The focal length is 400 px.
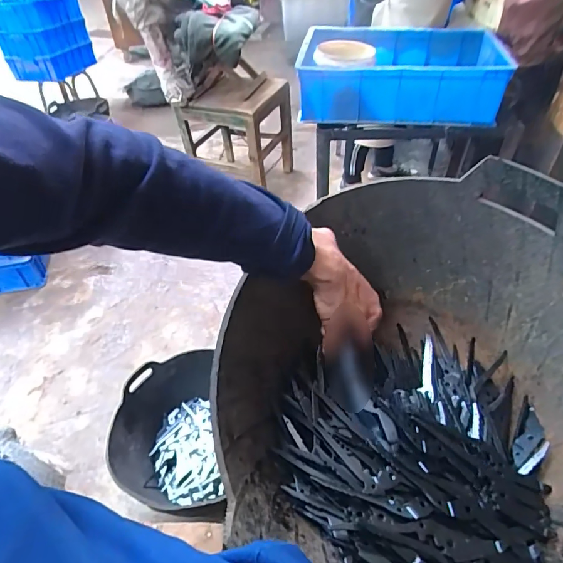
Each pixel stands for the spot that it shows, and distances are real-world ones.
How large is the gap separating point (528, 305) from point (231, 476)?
386mm

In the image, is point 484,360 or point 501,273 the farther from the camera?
point 484,360

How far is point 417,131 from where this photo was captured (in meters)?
1.084

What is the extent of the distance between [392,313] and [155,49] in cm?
175.6

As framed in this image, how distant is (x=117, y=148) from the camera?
26.2cm

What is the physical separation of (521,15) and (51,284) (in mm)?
1975

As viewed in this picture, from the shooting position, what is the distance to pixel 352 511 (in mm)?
373

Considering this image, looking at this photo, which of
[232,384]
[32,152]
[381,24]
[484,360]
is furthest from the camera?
[381,24]

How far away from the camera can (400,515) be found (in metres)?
0.366

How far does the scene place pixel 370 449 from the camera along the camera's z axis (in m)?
0.408

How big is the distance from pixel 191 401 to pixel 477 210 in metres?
0.973

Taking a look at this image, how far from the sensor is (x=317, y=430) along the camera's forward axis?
42.9 centimetres

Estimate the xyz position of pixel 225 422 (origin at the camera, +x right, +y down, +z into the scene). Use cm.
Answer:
(-5.0, 12.6, 35.8)

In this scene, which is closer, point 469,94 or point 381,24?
point 469,94

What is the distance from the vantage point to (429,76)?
958mm

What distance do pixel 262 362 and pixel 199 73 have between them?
180.2 centimetres

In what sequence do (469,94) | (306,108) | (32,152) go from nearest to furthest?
(32,152)
(469,94)
(306,108)

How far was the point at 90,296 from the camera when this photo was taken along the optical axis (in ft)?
5.581

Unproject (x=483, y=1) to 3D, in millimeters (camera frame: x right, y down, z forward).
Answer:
(619, -857, 1231)

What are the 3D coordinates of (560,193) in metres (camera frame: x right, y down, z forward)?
(0.277, -0.087, 0.399)

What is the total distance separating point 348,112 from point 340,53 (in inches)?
5.78

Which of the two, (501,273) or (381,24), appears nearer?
(501,273)

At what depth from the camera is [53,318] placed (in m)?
1.627
